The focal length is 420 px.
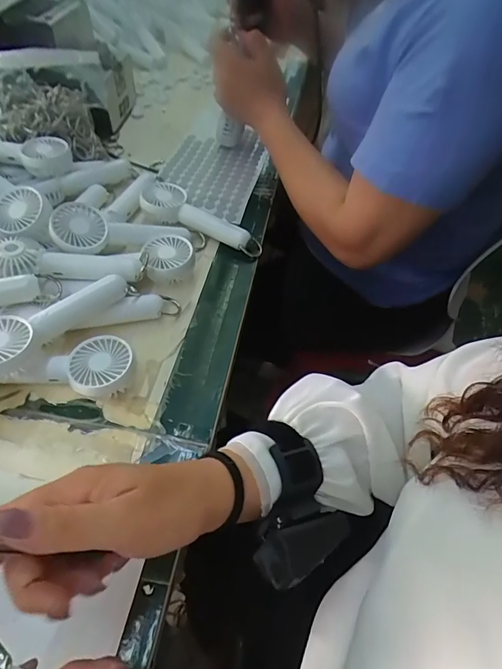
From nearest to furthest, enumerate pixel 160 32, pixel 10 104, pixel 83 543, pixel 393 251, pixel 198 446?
1. pixel 83 543
2. pixel 198 446
3. pixel 393 251
4. pixel 10 104
5. pixel 160 32

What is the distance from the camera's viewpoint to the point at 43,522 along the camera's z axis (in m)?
0.195

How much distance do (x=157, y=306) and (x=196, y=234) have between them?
13.0 centimetres

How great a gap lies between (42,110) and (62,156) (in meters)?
0.065

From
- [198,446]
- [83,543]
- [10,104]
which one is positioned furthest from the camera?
[10,104]

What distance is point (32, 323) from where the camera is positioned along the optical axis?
35.6 cm

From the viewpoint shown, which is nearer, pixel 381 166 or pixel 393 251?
pixel 381 166

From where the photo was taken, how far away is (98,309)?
402mm

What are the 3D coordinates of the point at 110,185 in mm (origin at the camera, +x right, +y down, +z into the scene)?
(-193, -205, 578)

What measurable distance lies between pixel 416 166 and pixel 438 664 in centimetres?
37.8

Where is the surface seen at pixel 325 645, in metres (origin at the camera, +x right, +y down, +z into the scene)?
(0.048, 0.202, 0.273)

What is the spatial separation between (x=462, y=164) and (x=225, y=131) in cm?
34.5

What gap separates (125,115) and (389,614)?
72.8 cm

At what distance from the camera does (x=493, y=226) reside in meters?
0.524

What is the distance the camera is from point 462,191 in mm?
422

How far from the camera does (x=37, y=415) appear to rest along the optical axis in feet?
1.186

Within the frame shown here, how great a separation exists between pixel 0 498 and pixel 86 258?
0.228 m

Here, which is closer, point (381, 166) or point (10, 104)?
point (381, 166)

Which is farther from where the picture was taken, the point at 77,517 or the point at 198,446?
the point at 198,446

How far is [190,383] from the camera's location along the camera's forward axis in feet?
1.278

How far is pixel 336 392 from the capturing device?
31.5 cm

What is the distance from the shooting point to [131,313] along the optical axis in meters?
0.417

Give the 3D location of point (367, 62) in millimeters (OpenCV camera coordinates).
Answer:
(109, -256, 395)
